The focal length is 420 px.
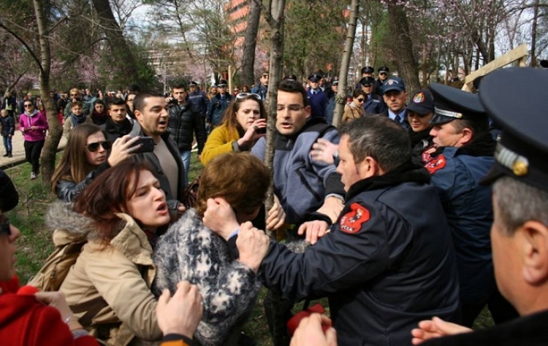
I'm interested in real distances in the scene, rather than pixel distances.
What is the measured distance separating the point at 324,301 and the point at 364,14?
3134cm

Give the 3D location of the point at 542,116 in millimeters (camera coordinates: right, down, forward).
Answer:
(585, -123, 921)

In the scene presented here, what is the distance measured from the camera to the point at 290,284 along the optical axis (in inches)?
69.7

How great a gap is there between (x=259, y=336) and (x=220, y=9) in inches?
1542

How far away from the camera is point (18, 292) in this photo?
131 cm

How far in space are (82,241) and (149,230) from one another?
348mm

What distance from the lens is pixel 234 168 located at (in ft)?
6.71

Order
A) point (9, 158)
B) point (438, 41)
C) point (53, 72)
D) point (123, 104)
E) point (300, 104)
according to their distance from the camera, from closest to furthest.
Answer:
point (300, 104)
point (123, 104)
point (9, 158)
point (438, 41)
point (53, 72)

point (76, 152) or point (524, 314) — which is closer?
point (524, 314)

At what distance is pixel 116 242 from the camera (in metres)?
1.92

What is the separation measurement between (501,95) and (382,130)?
2.95ft

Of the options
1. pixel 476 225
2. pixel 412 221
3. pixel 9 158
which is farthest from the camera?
pixel 9 158

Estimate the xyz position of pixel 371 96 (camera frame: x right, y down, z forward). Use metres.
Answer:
(2.14, -1.68, 9.28)

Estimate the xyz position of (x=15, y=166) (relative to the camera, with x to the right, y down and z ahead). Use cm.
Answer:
(-727, -20, 1189)

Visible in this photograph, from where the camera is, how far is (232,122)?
435cm

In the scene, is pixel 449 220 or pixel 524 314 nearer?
pixel 524 314

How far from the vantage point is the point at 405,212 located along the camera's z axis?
66.8 inches

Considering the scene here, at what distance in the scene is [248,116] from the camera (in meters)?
4.21

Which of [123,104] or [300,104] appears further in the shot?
[123,104]

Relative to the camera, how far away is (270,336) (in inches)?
140

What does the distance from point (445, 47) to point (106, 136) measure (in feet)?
87.6

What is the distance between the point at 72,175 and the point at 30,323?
8.10ft

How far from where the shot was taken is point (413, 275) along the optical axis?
174 cm
